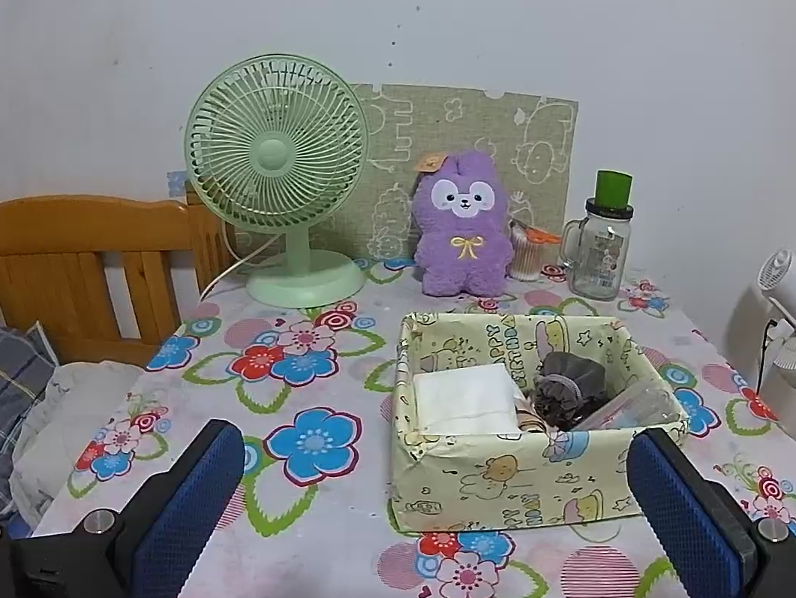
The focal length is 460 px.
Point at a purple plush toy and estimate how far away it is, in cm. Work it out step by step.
Pixel: (459, 206)
Edge pixels: (420, 227), (507, 222)
Size in pixels = √((507 − 420)² + (227 − 222)²) = 87 px
Physical size ≈ 12.5 cm
Depth = focal length × physical size ÷ size in pixels = 460 × 12.5 ÷ 87 = 66.1 cm
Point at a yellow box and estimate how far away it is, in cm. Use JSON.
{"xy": [526, 477], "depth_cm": 26.5}
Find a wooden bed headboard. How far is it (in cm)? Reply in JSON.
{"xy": [43, 250], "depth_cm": 68.3}
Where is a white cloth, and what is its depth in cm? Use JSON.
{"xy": [459, 399], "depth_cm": 31.6}
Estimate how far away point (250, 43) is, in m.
0.607
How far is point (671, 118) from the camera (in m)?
0.687
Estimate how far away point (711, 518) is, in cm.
6.8
